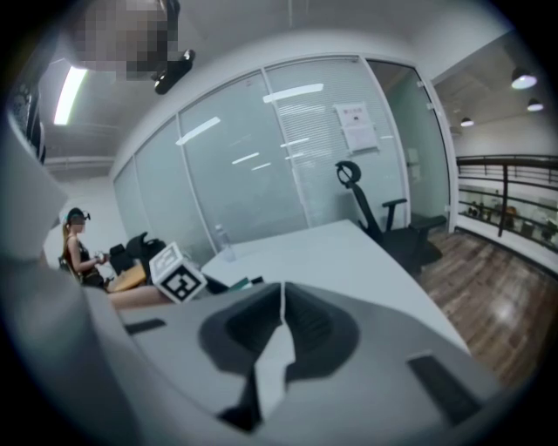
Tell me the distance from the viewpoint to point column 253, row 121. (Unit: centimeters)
102.9

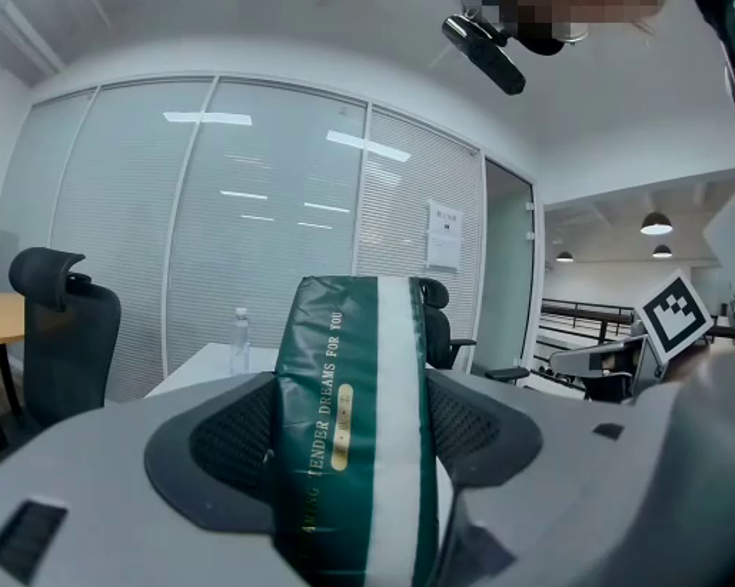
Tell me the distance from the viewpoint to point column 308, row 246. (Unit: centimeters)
118.5

